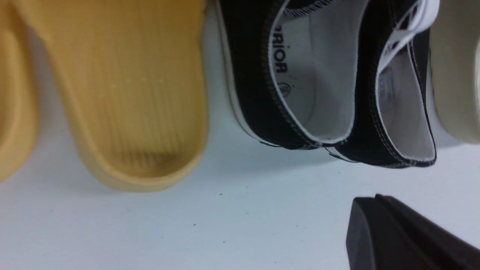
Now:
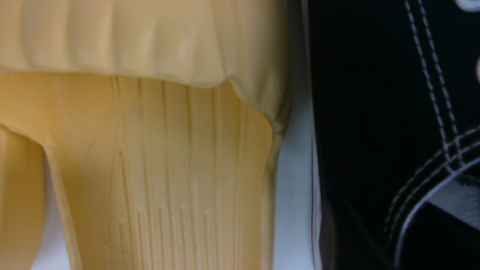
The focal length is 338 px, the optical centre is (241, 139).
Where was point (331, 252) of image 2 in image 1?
on the gripper
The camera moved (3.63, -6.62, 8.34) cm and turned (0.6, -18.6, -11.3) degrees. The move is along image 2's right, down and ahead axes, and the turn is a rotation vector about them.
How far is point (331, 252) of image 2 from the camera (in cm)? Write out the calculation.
Same point in image 1: it moves with the camera, so can't triangulate
Estimated depth ~ 9.8 cm
